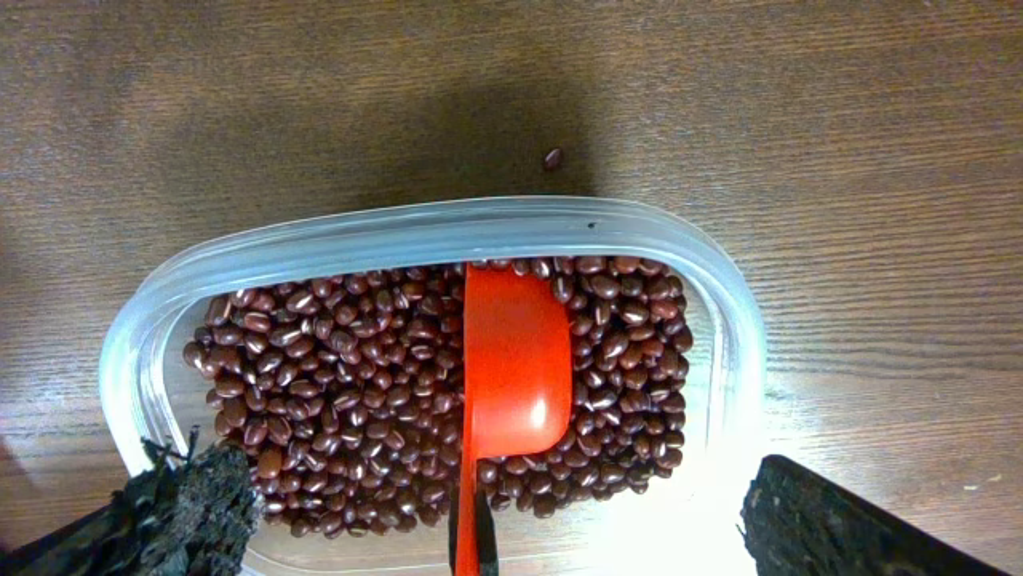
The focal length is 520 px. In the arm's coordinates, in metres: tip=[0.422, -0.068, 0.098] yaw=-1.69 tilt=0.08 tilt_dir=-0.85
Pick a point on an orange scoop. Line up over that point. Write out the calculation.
Orange scoop: pixel (517, 319)
Spot straight below the gripper: (498, 363)
Error right in the image: about 0.006 m
Error up in the image: about 0.010 m
Image right, in the arm's axes = (cos(yaw), sin(yaw)) = (cos(-1.69), sin(-1.69)) = (-0.119, -0.993)
Image up, in the arm's axes = (-sin(yaw), cos(yaw)) = (0.993, -0.119)
Move = error right * image right + error up * image up = 0.006 * (-0.119, -0.993) + 0.010 * (0.993, -0.119) = (0.009, -0.007) m
Goal = tip + move = (0.422, -0.068) + (0.009, -0.007) = (0.431, -0.075) m
Length of the move = sqrt(0.009^2 + (-0.007)^2) = 0.011 m
Lined up before moving (within 0.02 m)? 0.011 < 0.02, so yes
